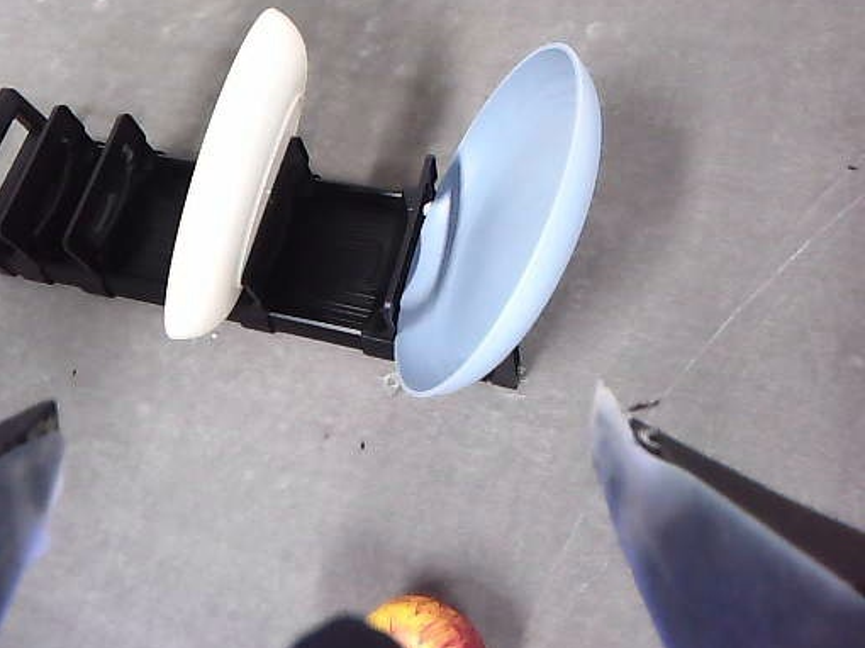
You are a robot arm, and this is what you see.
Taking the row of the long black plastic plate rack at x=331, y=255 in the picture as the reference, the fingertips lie below it.
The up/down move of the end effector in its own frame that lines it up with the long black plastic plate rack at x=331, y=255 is 11 centimeters down.
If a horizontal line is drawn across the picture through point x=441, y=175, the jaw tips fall below it.
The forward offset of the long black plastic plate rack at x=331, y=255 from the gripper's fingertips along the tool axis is 38 centimeters.
